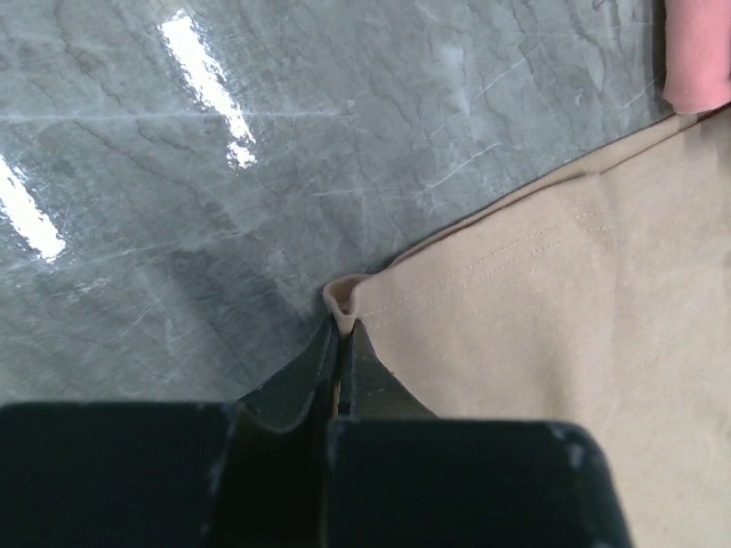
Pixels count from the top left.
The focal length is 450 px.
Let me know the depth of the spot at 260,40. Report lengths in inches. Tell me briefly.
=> The spot at 260,40 is at a depth of 4.9 inches.
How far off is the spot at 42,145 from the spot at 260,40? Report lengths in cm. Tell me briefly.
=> Measured in 3D, the distance from the spot at 260,40 to the spot at 42,145 is 6.3 centimeters.
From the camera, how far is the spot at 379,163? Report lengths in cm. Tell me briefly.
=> The estimated depth of the spot at 379,163 from the camera is 14.6 centimeters.
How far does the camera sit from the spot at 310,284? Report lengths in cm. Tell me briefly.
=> In camera coordinates, the spot at 310,284 has a depth of 14.8 centimeters.
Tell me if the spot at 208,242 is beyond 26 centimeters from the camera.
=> No.
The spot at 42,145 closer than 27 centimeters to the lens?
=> Yes.
